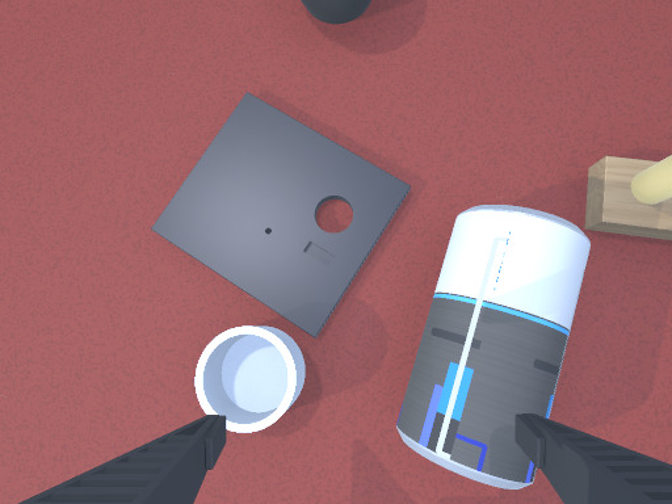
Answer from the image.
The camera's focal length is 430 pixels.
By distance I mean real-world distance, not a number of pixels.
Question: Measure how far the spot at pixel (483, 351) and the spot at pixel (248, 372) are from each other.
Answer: 5.3 inches

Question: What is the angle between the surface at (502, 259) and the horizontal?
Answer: 23 deg

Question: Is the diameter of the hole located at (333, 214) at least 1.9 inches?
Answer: No

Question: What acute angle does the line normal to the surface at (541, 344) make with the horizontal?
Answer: 67 deg

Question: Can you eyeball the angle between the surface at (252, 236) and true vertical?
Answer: 90 deg

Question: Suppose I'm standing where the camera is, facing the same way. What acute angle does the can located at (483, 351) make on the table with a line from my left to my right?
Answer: 72 deg

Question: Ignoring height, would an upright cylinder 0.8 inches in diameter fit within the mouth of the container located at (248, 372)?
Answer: Yes

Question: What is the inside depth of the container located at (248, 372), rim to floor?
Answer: 1.1 inches

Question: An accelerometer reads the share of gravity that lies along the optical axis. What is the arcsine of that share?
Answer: 80 deg

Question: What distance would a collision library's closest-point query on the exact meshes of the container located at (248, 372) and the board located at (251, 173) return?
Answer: 0.3 inches

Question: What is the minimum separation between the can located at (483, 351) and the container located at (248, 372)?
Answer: 2.1 inches

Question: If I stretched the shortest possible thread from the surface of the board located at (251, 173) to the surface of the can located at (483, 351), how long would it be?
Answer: 1.4 inches

